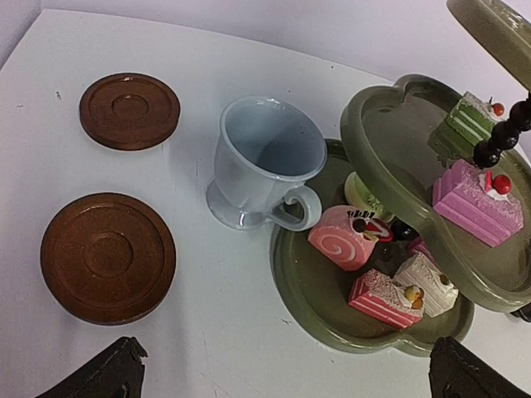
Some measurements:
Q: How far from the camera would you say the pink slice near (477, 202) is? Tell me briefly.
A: About 0.209 m from the camera.
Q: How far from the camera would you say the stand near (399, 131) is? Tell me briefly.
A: About 0.264 m from the camera.
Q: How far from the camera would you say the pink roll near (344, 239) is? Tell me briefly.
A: About 0.301 m from the camera.
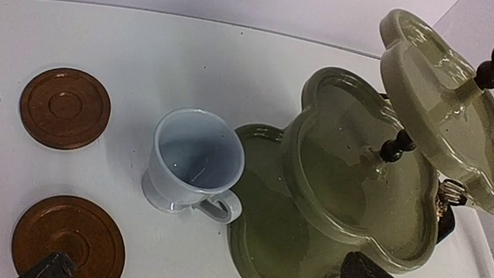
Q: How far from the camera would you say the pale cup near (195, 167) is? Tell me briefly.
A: About 0.336 m from the camera.
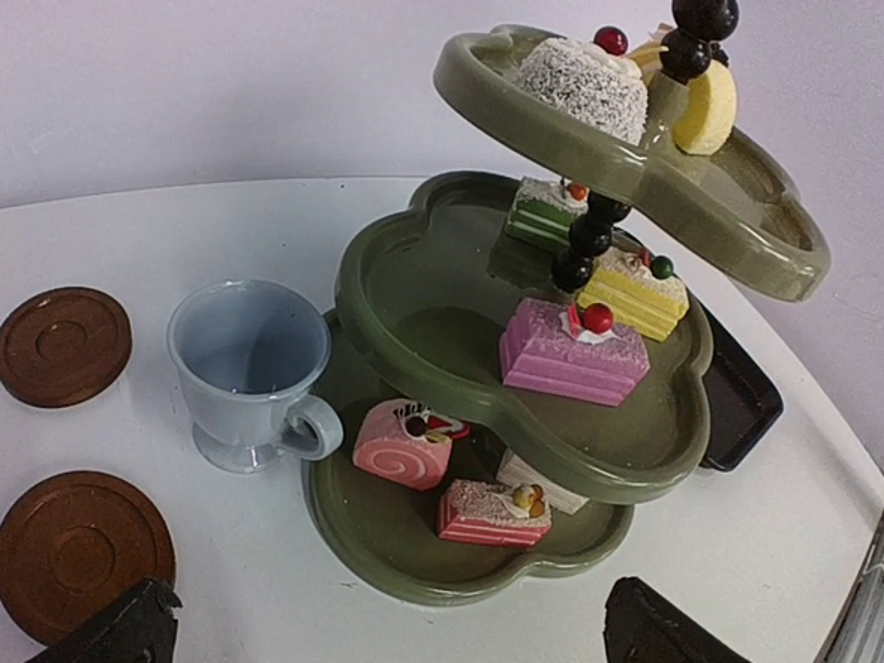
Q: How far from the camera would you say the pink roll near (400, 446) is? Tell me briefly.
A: About 0.300 m from the camera.
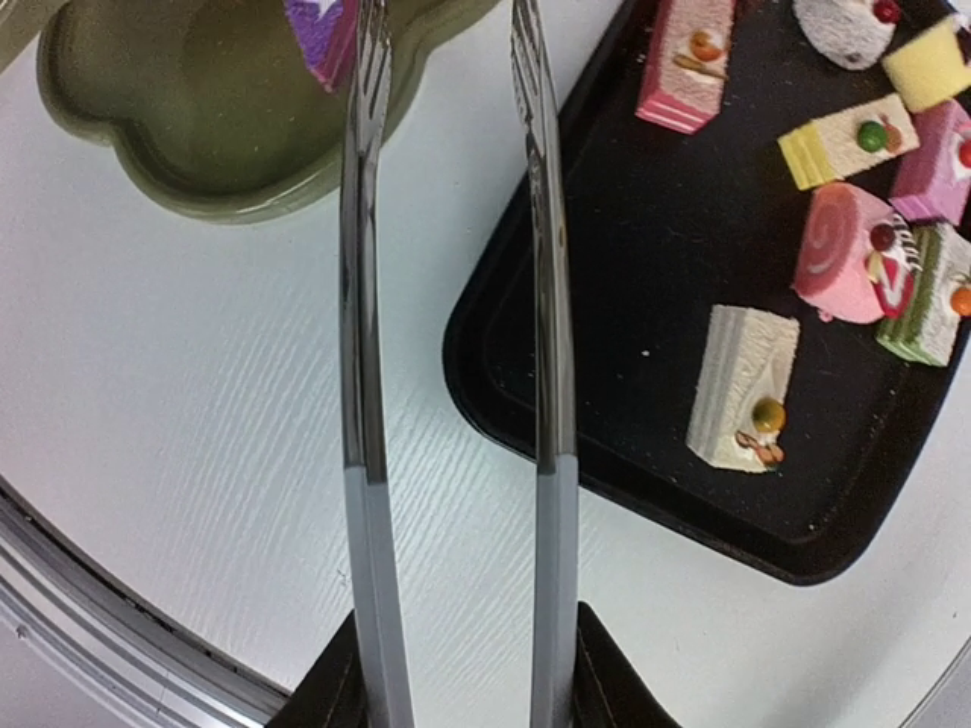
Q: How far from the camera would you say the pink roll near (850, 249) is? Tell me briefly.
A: About 0.169 m from the camera.
